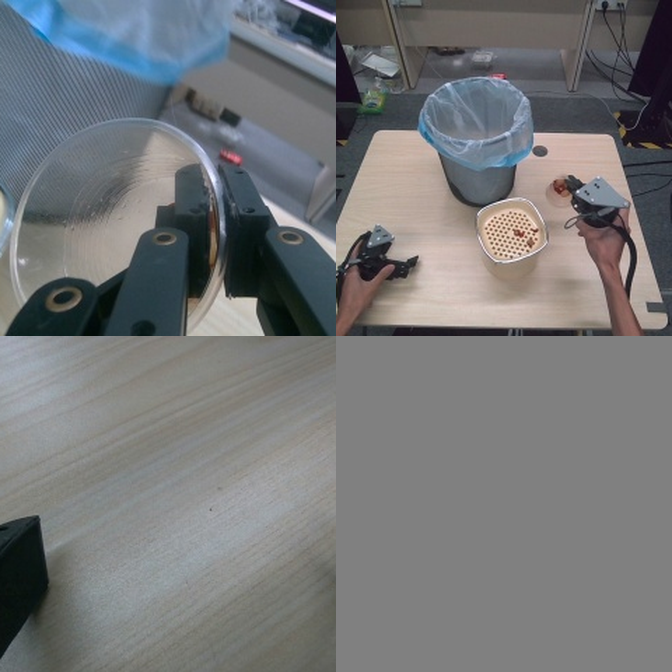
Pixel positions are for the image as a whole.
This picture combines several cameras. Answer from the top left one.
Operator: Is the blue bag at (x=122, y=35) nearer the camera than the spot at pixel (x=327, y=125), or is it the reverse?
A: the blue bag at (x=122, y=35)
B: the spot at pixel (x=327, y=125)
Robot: A
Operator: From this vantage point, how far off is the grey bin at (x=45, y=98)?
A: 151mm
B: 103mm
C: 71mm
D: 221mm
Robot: D
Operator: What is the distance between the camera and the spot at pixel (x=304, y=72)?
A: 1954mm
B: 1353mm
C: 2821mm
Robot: B
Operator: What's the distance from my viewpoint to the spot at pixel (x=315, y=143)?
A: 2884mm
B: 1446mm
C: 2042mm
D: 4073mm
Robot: B
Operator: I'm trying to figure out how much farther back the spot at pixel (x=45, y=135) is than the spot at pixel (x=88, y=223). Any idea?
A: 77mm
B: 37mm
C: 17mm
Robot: A
